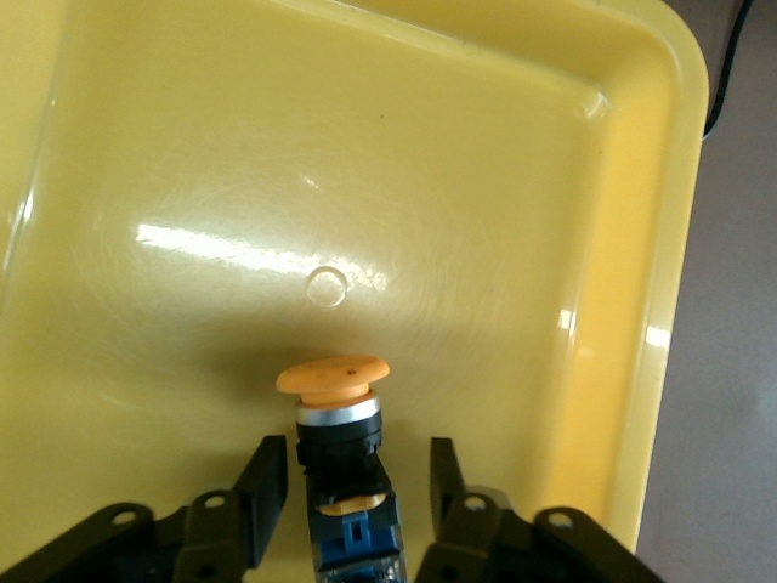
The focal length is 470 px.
Q1. How far laterally do the gripper fingers have to travel to be aligned with the yellow tray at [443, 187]?
A1. right: 3.2 cm

Q2. how far till the fingertips are even with the yellow tray
A2. approx. 4.0 cm

